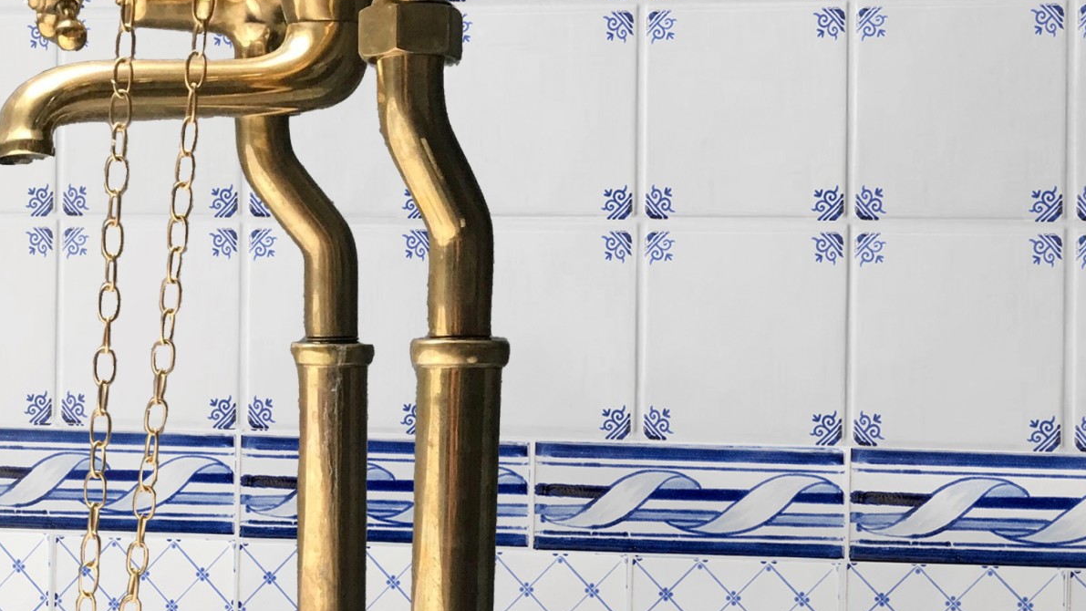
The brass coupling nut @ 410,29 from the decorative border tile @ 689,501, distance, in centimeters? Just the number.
54.6

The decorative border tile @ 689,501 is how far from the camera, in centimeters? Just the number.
152.5

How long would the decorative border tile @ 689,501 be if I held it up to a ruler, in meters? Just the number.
0.200

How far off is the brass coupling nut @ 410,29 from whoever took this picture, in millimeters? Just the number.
1057

